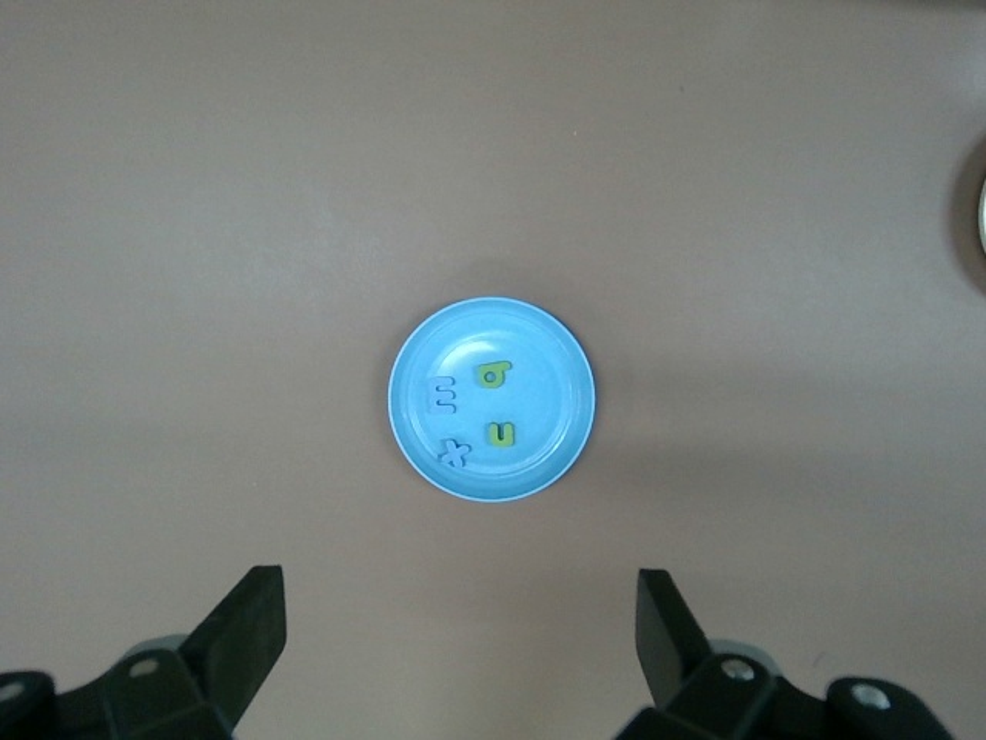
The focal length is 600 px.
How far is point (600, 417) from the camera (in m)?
0.60
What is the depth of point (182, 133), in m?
0.58
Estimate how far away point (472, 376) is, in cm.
59.7
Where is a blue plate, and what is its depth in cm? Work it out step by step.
Position in the image: (490, 400)
Opposite edges: (389, 399), (593, 399)
Size in pixels = 593 − 389 = 204 px
True size ≈ 19.9 cm
Depth = focal length × true size ÷ size in pixels = 600 × 19.9 ÷ 204 = 58.5 cm
